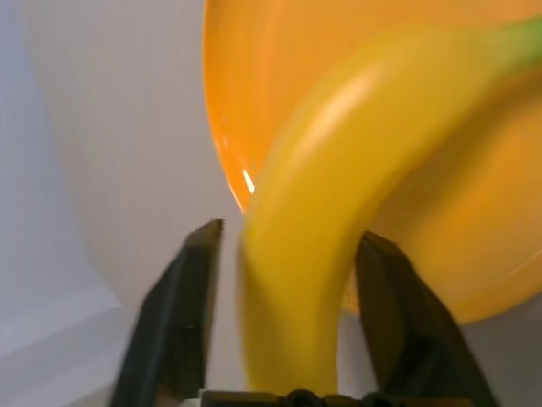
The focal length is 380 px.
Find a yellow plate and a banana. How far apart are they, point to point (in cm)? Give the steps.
Yellow plate: pixel (476, 219), depth ≈ 13.1 cm
Banana: pixel (397, 98), depth ≈ 8.9 cm
Offset across the image ≈ 5.2 cm
Depth offset = 13.1 - 8.9 = 4.2 cm
Distance = sqrt(offset across the image^2 + depth offset^2) = sqrt(5.2^2 + 4.2^2) = 6.7 cm
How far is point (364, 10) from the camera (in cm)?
14.2
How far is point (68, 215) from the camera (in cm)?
70.8
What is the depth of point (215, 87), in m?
0.216
